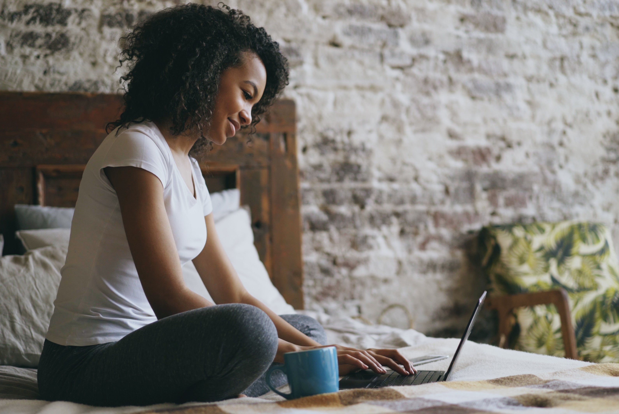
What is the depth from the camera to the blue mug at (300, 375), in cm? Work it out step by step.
Edges: (265, 379), (338, 368)
Real size parallel to the image plane: about 12.8 cm
Size in the image = sqrt((338 - 265)^2 + (379 - 368)^2) = 74 px
Focal length: about 520 px
Depth = focal length * real size / size in the image = 520 * 12.8 / 74 = 89.9 cm
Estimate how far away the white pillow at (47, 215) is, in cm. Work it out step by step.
Edges: (16, 216), (72, 219)
Real size parallel to the image plane: about 20.7 cm
Size in the image = sqrt((72 - 16)^2 + (219 - 216)^2) = 56 px
Depth = focal length * real size / size in the image = 520 * 20.7 / 56 = 192.2 cm
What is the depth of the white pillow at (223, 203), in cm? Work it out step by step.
Edges: (217, 192), (217, 221)
Real size parallel to the image plane: about 12.1 cm
Size in the image = 221 - 192 = 29 px
Depth = focal length * real size / size in the image = 520 * 12.1 / 29 = 217.0 cm
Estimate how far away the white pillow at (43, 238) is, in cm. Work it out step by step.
Edges: (17, 236), (70, 233)
Real size parallel to the image plane: about 18.4 cm
Size in the image = sqrt((70 - 17)^2 + (236 - 233)^2) = 53 px
Depth = focal length * real size / size in the image = 520 * 18.4 / 53 = 180.5 cm
